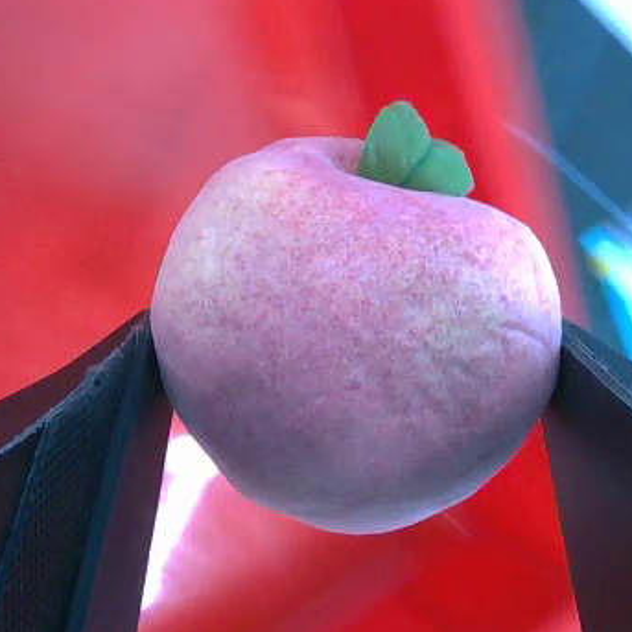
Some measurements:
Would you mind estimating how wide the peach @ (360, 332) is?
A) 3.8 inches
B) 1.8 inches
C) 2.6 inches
C)
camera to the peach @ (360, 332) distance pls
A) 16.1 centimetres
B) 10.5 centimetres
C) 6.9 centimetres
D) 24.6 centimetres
B)
